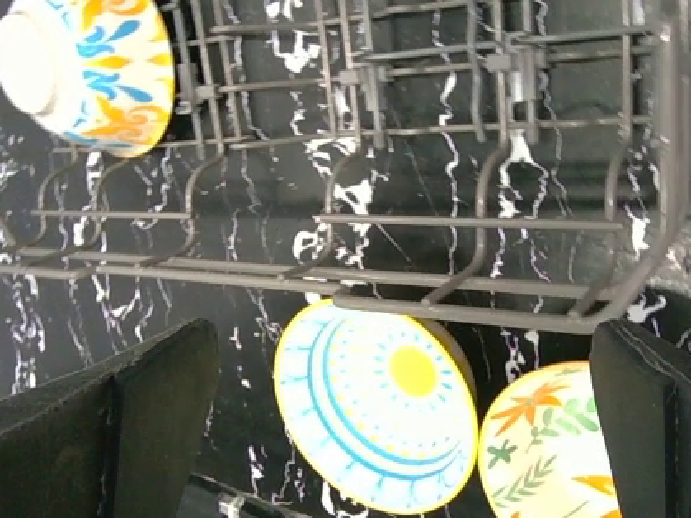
**Find an orange-and-green bowl. Give the pixel, then the depth in inches.**
(561,475), 13.2 inches

**Point to a blue-and-yellow bowl, then give the depth in inches.**
(380,408), 15.0 inches

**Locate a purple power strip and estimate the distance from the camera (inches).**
There isn't a purple power strip in this view.

